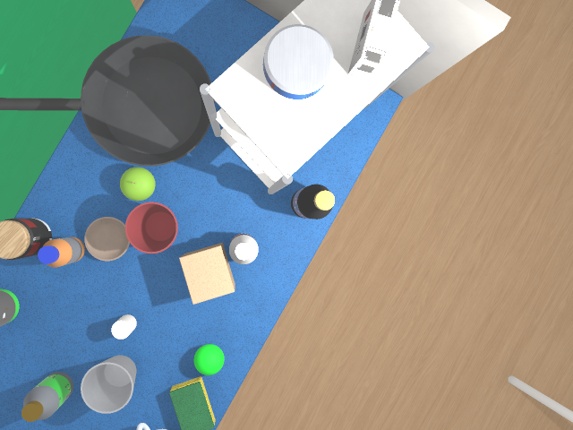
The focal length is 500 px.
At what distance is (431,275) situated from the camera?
1834 mm

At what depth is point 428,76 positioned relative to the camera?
2.942ft

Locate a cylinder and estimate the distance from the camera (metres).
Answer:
(124, 327), 0.917 metres

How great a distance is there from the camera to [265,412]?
1781mm

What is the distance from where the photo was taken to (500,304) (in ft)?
6.09

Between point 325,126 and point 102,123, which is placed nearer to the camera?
point 325,126

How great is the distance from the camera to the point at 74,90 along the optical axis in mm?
1440

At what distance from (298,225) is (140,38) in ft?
1.50

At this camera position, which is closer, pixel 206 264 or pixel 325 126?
pixel 325 126

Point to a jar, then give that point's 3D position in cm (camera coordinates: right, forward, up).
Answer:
(18, 237), at (-44.6, 84.4, -3.8)

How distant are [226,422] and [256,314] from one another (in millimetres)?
954

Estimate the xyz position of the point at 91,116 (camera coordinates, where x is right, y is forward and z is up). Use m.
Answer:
(-0.358, 0.932, 0.180)

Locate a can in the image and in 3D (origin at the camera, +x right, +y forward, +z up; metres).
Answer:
[297, 62], at (0.014, 0.605, 0.183)

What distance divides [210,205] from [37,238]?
309mm

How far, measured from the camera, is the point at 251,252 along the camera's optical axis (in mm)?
868

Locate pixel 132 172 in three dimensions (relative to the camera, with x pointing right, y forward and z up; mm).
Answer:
(-280, 917, 77)

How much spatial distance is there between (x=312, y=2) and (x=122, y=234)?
56.3cm

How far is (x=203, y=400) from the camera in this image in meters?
0.95

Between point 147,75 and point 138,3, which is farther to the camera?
point 138,3

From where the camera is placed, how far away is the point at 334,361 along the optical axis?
5.914 ft

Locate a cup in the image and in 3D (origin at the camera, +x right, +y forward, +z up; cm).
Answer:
(109, 384), at (-33.5, 95.9, -32.2)
